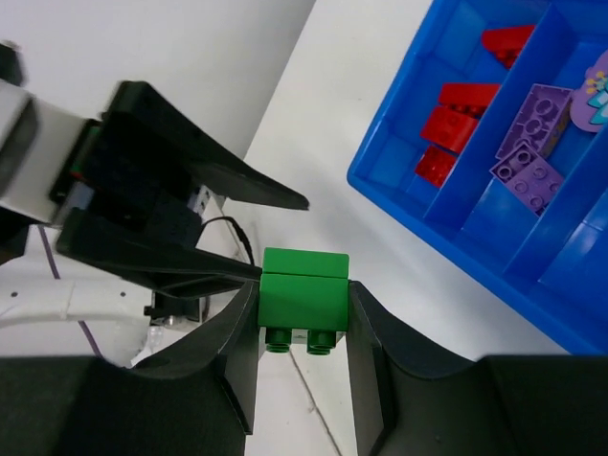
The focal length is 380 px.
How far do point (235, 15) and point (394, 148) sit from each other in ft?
1.621

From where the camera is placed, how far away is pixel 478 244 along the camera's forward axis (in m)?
0.322

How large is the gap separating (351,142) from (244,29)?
37.5cm

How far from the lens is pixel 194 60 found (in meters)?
0.712

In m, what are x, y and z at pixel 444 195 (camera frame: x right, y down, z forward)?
(0.119, -0.027, 0.316)

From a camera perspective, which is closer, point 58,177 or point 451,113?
point 58,177

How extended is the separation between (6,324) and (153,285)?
1.193 feet

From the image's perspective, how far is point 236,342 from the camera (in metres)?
0.087

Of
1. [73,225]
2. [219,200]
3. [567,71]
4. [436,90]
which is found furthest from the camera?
[219,200]

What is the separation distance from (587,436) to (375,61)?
0.524 metres

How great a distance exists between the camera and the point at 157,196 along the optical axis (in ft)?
0.766

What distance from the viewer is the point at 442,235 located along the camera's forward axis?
28.2 cm

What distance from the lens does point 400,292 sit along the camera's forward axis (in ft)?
1.301

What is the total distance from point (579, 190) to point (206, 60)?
0.667 meters

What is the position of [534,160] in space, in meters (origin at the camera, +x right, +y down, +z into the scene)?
(0.169, -0.049, 0.270)

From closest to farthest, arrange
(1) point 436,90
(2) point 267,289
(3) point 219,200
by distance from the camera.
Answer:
(2) point 267,289, (1) point 436,90, (3) point 219,200

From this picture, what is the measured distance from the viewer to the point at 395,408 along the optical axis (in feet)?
0.216

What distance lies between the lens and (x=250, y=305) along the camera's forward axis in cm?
11.3

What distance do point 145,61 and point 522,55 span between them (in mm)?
628

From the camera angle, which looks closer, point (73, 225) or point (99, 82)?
point (73, 225)

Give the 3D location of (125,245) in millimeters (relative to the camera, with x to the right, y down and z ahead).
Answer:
(-92, 9, 196)

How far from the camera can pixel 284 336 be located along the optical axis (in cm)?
13.1
